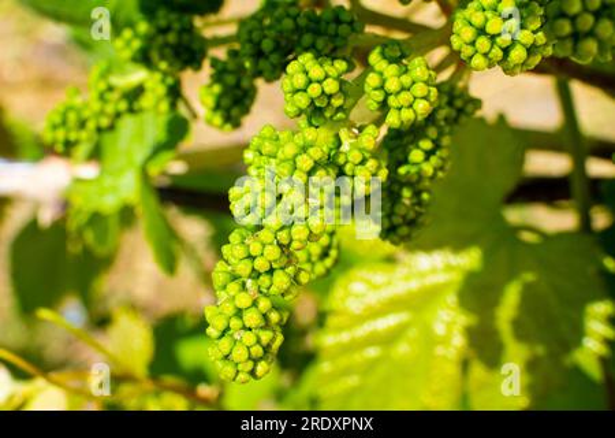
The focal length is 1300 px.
[request] What distance separates pixel (320, 97) from the camera?
[reply] 30.1 centimetres
[request] Where along the depth axis is the grape cluster @ (278, 241), counting from the camera?
[reply] 29.2 centimetres
[request] Report the point-to-point distance between the grape cluster @ (278, 241) and pixel (336, 108).
[reply] 3.7 centimetres
[request] What depth would a depth sensor at the camera report for pixel (336, 108)?
[reply] 30.6 centimetres
[request] Need to know how much deeper pixel (275, 52) is than pixel (223, 348).
[reply] 4.6 centimetres
[request] What distance is there between pixel (275, 52) and pixel (223, 348)?
[reply] 8.6 centimetres
